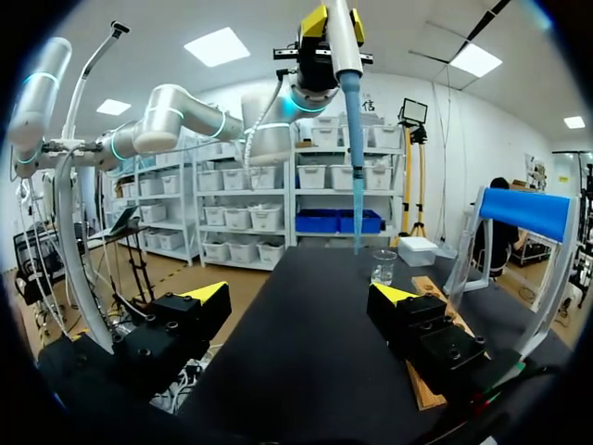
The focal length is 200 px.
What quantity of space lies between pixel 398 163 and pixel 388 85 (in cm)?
117.1

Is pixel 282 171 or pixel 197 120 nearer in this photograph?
pixel 197 120

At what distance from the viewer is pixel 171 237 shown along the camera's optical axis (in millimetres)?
2448

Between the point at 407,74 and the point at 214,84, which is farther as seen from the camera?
the point at 214,84

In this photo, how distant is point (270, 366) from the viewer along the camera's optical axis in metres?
0.226

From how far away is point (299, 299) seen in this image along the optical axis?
16.52 inches

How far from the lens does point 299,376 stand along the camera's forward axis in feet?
0.681

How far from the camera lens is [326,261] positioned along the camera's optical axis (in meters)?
0.643

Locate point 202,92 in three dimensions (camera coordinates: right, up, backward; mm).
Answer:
(-1620, 2052, -2454)

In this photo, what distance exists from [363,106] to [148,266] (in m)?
3.665

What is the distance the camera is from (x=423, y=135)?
161.2 centimetres

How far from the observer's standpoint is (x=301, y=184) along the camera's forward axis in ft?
6.394

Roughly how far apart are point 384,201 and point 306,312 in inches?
88.31

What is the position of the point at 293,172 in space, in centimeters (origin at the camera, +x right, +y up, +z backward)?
(-7.2, 43.3, -191.2)

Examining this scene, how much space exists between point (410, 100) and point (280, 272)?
1770 millimetres

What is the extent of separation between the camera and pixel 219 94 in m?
2.421

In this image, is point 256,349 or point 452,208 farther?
point 452,208

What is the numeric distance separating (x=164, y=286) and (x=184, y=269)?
0.486m

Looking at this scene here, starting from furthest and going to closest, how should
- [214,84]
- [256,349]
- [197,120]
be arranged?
1. [214,84]
2. [197,120]
3. [256,349]

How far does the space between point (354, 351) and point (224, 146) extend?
222.4cm

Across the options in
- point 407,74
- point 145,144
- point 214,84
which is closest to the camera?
point 145,144

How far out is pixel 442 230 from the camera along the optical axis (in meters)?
2.183

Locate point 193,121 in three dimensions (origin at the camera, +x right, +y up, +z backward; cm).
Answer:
(-32.8, 28.9, -48.2)
